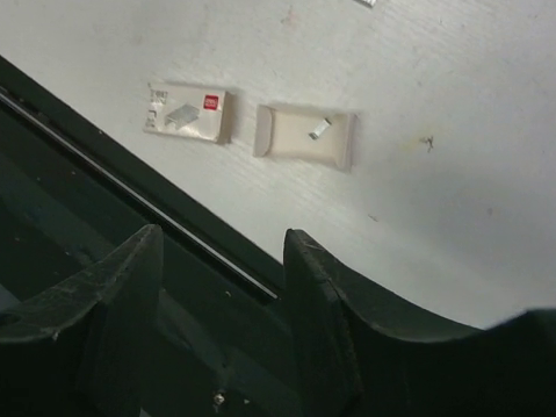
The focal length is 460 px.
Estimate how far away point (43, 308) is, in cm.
7.9
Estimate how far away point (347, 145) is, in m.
0.251
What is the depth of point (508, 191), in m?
0.225
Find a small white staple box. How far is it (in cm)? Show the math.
Location: (182, 109)
Edge pixels: (149, 106), (228, 117)
Size in the image = √((228 - 149)² + (117 - 106)²) = 80 px
Real size ≈ 5.0 cm
Depth = focal length · real size / size in the image = 460 · 5.0 / 80 = 28.8 cm
